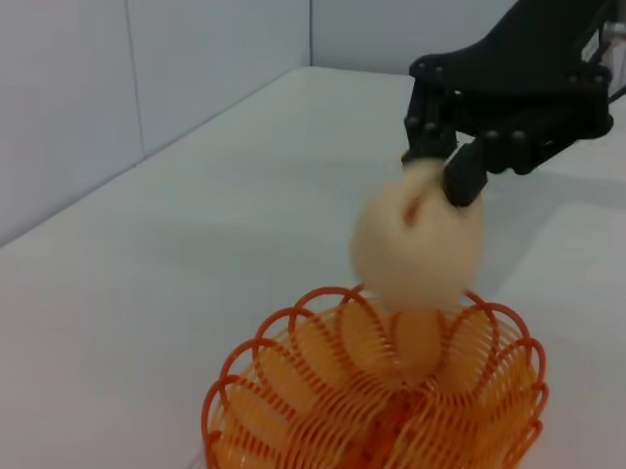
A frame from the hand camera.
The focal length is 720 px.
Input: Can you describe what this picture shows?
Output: A black robotic gripper holds a blurry, cream-colored round object over an orange basket with a looped rim, on a plain white surface.
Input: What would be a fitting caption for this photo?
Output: A black gripper holds a round, pale object above an orange woven basket.
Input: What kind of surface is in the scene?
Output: It is a plain, smooth white surface, like a tabletop.
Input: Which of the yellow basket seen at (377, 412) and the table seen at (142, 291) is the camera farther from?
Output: the table
